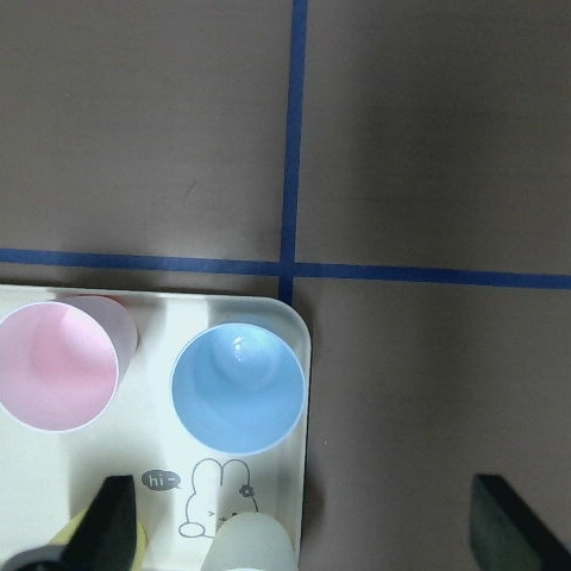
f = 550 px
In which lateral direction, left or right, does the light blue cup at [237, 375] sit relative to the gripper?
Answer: left
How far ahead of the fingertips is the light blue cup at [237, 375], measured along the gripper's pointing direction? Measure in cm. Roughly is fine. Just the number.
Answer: 21
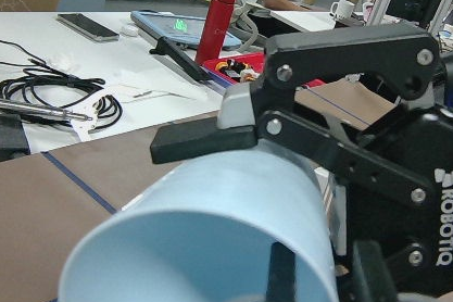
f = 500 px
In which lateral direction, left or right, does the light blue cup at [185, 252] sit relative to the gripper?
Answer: left
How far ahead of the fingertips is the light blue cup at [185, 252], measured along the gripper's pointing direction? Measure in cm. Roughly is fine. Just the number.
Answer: 2
